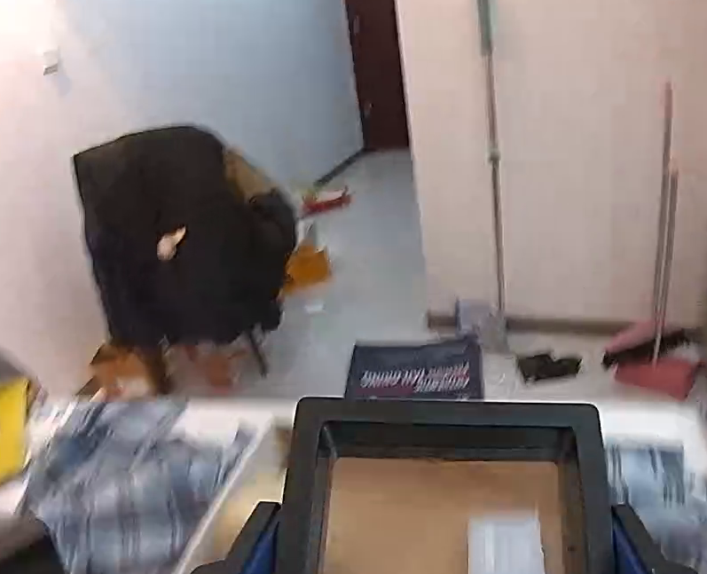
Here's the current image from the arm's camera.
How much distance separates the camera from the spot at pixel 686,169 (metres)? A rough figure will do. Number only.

1.35

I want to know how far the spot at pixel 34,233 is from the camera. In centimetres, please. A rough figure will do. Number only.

175

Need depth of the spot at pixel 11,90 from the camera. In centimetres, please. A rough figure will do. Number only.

158

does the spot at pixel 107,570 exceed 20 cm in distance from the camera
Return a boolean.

True

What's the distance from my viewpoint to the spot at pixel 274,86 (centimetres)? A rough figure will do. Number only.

325

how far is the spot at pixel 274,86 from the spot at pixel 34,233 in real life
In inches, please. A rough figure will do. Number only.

76

